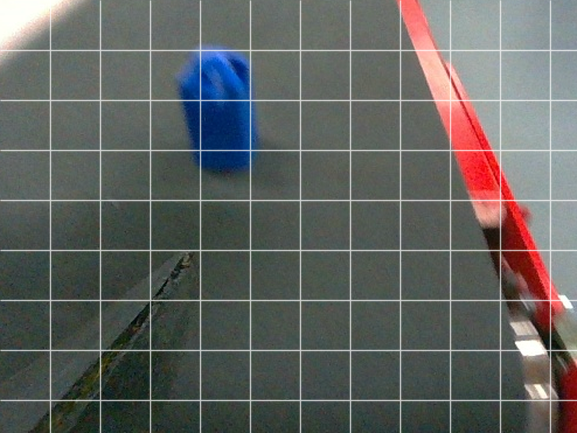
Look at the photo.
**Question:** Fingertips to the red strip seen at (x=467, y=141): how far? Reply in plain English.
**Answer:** roughly 37.0 centimeters

